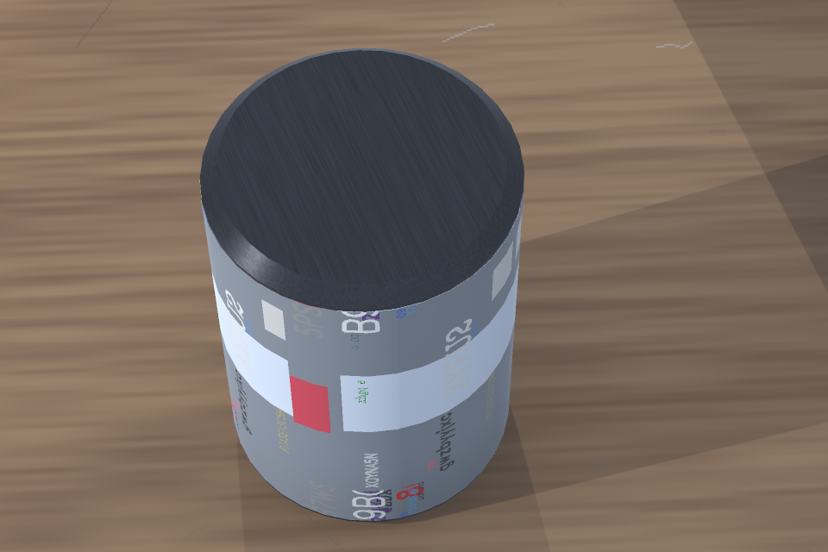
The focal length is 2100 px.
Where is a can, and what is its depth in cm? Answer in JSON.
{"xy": [366, 278], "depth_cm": 45.8}
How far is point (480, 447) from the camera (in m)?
0.538
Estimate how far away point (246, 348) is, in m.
0.495
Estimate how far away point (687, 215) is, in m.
0.601
